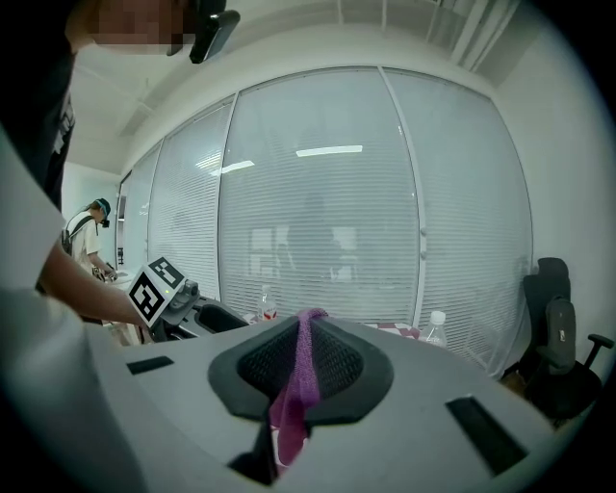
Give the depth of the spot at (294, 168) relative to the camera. 71.6 centimeters from the camera.
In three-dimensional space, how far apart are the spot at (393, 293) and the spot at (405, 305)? Around 9.6 centimeters, point to point.
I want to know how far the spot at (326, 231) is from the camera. Approximately 68.2 centimeters.
